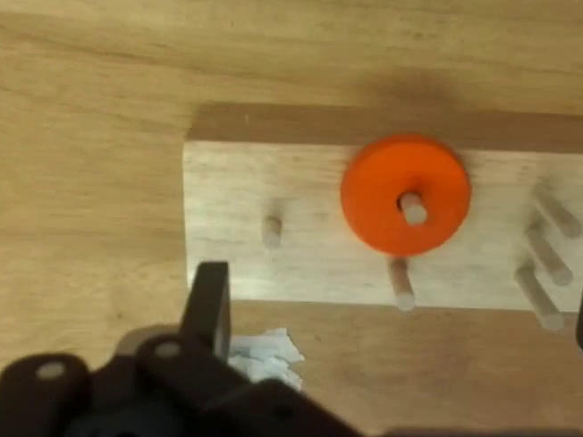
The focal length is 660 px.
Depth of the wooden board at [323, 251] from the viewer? Around 209 millimeters.
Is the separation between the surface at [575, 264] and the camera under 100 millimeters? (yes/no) No
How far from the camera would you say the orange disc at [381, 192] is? Its depth is about 186 millimeters.
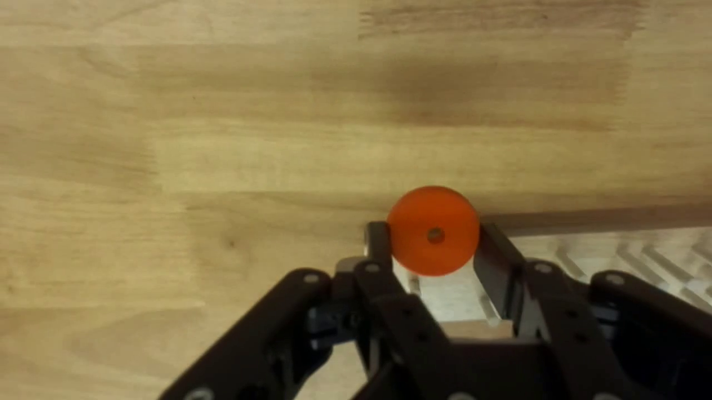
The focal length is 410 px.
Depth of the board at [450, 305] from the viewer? Around 250 millimeters.
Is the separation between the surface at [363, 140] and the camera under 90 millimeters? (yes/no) No
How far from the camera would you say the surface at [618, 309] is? Its depth is about 112 millimeters.
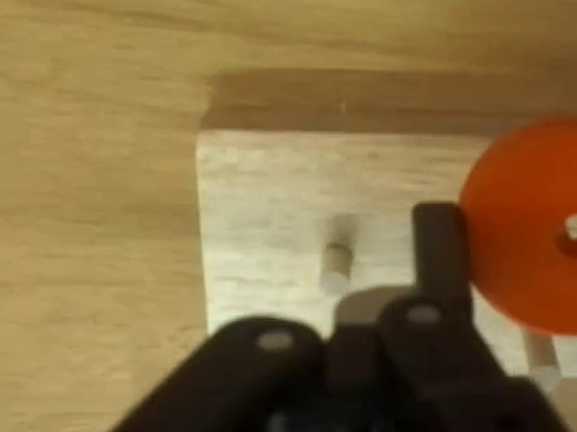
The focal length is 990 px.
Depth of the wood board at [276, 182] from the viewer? Around 196 millimeters.
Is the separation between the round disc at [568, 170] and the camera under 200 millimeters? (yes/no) Yes
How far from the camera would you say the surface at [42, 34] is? Its depth is about 198 millimeters.
